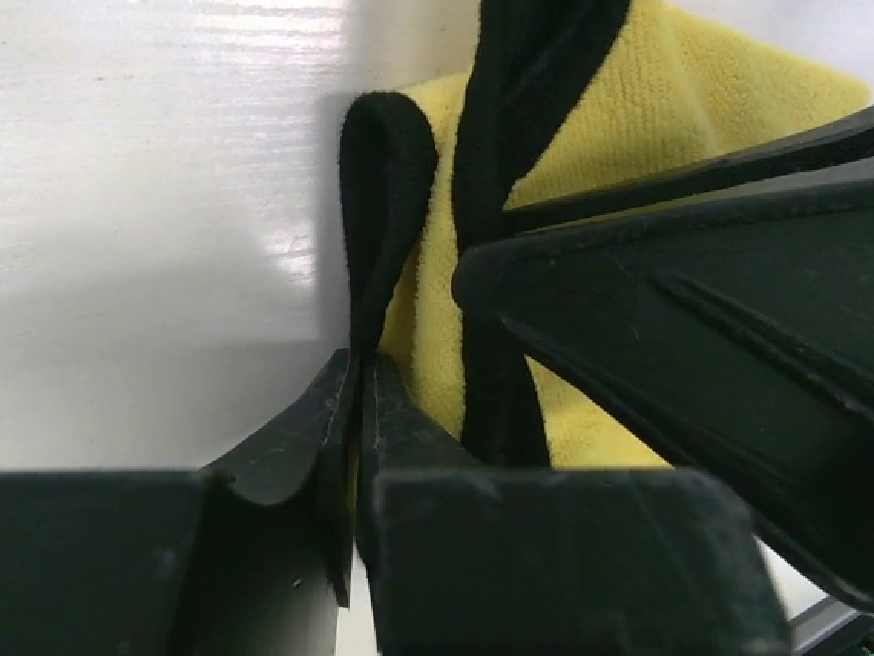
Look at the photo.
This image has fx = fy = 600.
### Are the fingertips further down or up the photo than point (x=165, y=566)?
In the photo, the fingertips appear further up.

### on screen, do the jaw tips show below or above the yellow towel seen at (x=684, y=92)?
The jaw tips appear below the yellow towel seen at (x=684, y=92) in the photo.

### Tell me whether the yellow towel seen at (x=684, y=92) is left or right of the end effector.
My answer: right.

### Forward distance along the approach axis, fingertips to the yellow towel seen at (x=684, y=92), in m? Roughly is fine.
About 0.04 m, forward only.

